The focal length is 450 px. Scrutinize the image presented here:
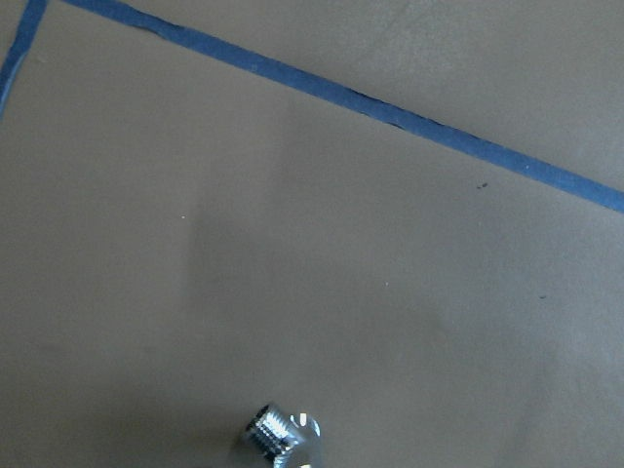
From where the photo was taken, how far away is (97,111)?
0.225 metres

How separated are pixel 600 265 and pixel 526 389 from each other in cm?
7.4

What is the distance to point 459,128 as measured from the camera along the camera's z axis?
229 mm

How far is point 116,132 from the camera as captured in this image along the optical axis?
8.87 inches

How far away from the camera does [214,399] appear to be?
227 millimetres

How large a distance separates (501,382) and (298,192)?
0.465 feet

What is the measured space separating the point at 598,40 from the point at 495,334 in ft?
0.525

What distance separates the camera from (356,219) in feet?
0.748

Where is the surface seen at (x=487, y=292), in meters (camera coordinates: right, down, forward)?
(0.089, 0.030, 0.230)

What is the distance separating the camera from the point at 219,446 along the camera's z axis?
0.743ft

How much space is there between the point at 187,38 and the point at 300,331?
15.8 cm

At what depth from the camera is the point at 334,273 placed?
0.747 feet

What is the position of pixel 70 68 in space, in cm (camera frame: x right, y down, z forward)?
(-12.1, -8.2, 22.5)

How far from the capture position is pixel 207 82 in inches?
8.90

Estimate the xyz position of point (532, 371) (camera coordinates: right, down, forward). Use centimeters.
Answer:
(11.2, 7.1, 23.1)

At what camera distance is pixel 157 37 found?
22.5cm

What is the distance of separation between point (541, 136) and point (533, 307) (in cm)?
8.8

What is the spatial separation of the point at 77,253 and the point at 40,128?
6.5 cm
